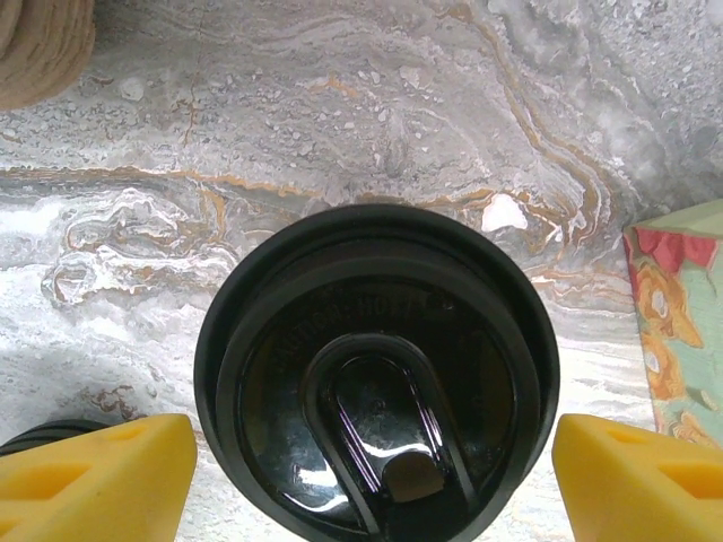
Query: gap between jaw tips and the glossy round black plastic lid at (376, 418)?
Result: 10 millimetres
